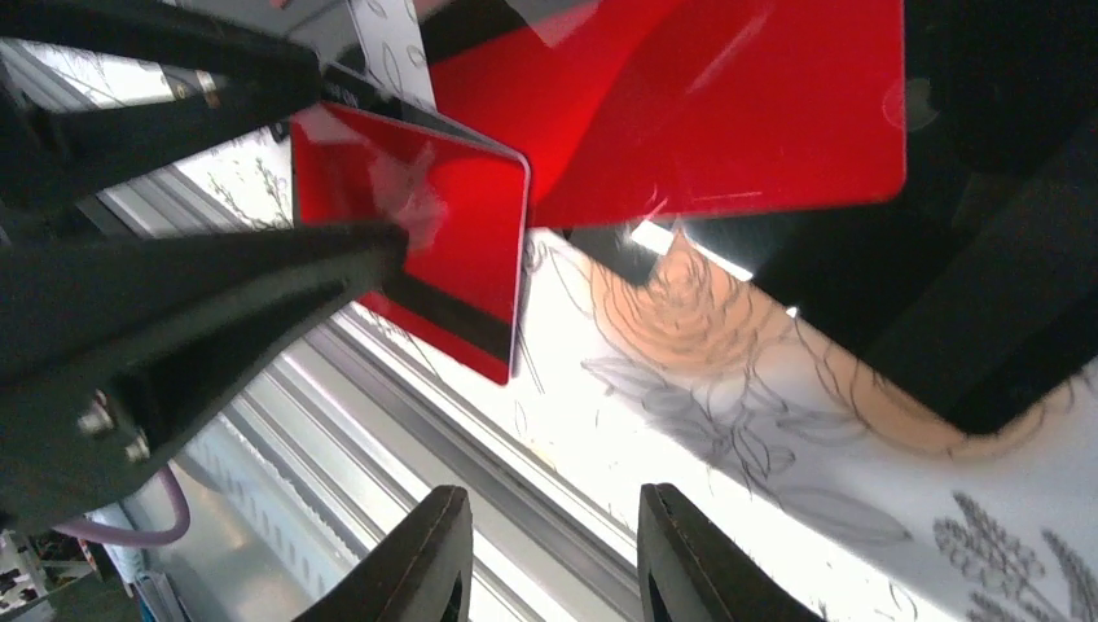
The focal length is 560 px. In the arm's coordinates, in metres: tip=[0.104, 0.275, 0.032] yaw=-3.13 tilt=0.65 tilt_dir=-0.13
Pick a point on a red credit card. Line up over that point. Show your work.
Red credit card: pixel (680, 106)
Spot straight below the gripper: (642, 442)
Offset right in the image ≈ 0.005 m
Offset up in the image ≈ 0.065 m
Image right, in the arm's axes = (cos(yaw), sin(yaw)) = (cos(-3.13), sin(-3.13)) = (-1.000, -0.012)
Image up, in the arm's axes = (-sin(yaw), cos(yaw)) = (0.012, -1.000)
Move = offset right * image right + offset up * image up = 0.005 * (-1.000, -0.012) + 0.065 * (0.012, -1.000) = (-0.004, -0.065) m
New position = tip + move = (0.104, 0.275) + (-0.004, -0.065) = (0.100, 0.210) m
Distance to move = sqrt((-0.004)^2 + (-0.065)^2) = 0.065 m
Already lined up (within 0.02 m)? 0.065 >= 0.02, so no
